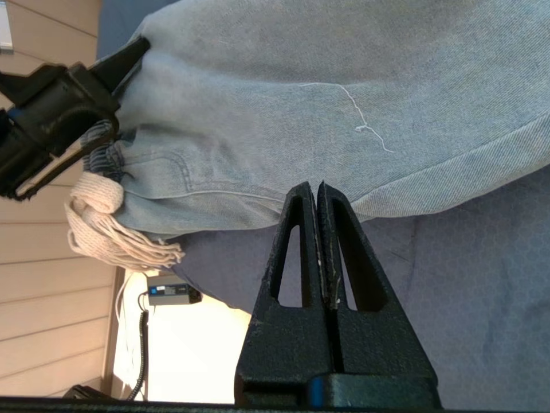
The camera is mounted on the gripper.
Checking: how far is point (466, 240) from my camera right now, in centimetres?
About 25.4 cm
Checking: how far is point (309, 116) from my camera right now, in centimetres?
About 28.4 cm
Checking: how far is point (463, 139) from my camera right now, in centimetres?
About 22.7 cm
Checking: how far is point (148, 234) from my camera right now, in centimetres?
About 39.8 cm
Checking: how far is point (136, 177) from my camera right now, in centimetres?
About 40.0 cm
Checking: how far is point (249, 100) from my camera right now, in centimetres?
About 31.2 cm
